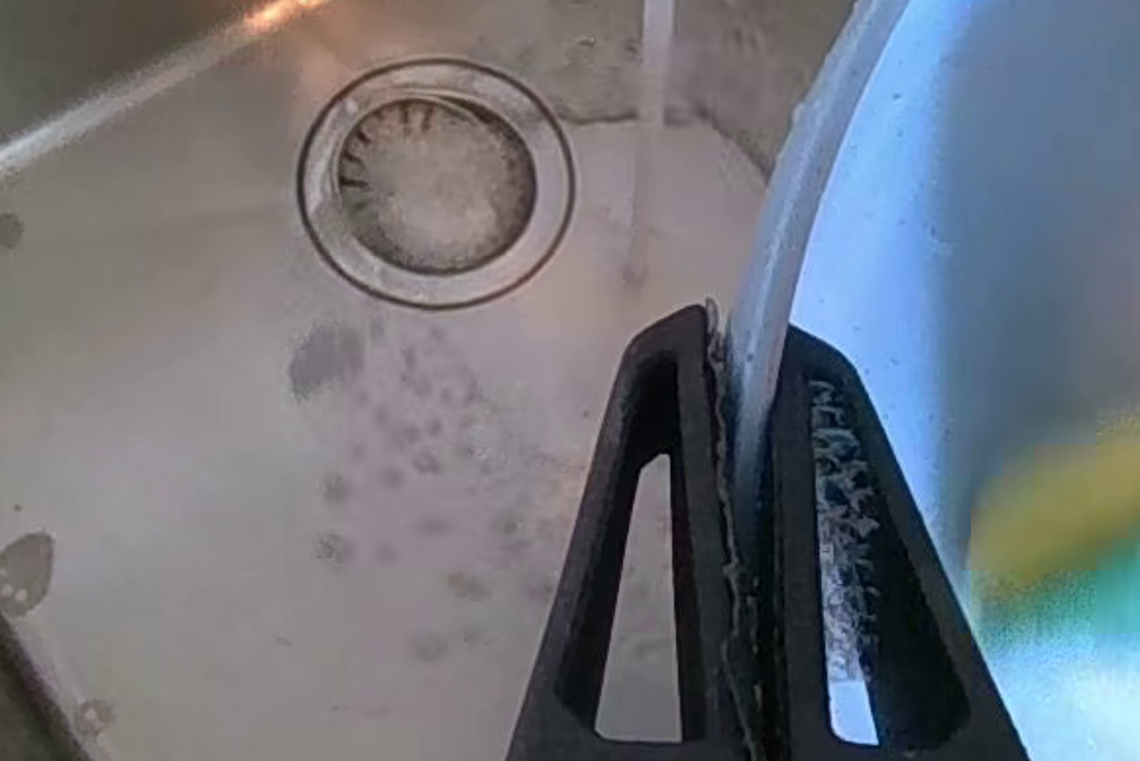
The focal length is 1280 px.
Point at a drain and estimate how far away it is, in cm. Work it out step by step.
Position in the image: (431, 177)
Edges: (299, 183), (572, 183)
Span in the image = 572 - 299 = 273 px
Actual span ≈ 11.6 cm
Depth = focal length · actual span / span in the image = 1280 · 11.6 / 273 = 54.4 cm
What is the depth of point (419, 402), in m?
0.517
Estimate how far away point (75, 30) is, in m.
0.499
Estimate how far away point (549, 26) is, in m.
0.572
